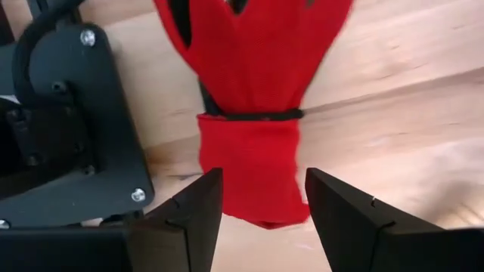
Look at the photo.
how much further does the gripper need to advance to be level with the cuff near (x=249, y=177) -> 44mm
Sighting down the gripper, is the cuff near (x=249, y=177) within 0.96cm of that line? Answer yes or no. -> no
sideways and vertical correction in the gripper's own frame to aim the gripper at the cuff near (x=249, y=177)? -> 6mm to the left, 23mm down
